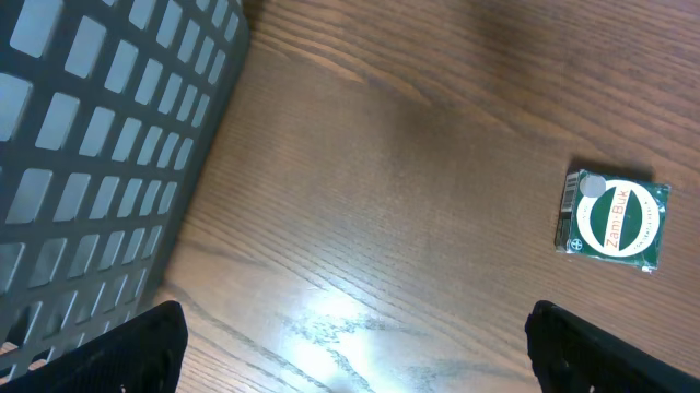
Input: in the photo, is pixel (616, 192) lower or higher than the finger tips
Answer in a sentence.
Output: In the photo, pixel (616, 192) appears higher than the finger tips.
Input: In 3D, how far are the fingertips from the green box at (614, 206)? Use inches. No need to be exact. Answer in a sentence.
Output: Distance from the claw tips to the green box at (614, 206) is estimated at 10in.
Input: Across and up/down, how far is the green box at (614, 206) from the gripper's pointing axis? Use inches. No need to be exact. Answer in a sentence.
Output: The in-plane displacement from the gripper axis to the green box at (614, 206) amounts to 8in to the right and 2in down.
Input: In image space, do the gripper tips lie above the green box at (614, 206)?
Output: No.
